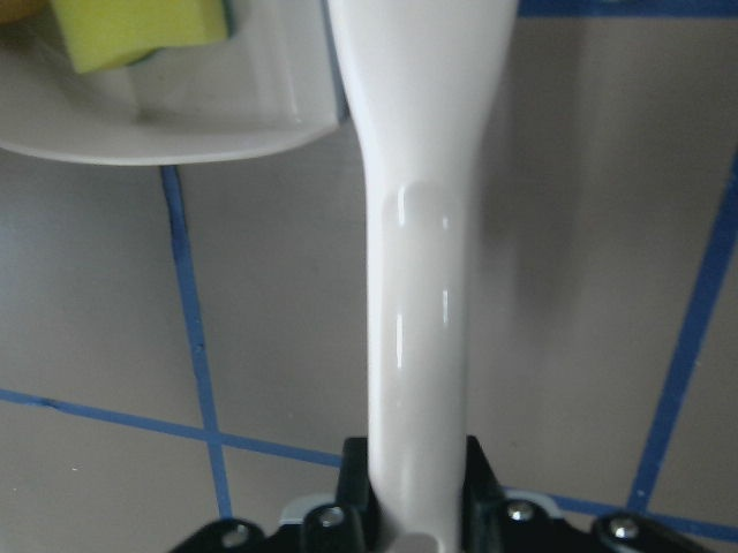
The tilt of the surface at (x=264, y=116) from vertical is 88°.
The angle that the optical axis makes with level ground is 60°.
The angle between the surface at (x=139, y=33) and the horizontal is 5°.
